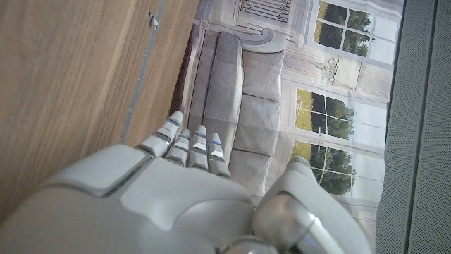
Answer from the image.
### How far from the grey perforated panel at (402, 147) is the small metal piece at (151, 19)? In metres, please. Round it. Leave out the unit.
1.77

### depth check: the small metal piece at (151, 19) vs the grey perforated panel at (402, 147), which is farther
grey perforated panel

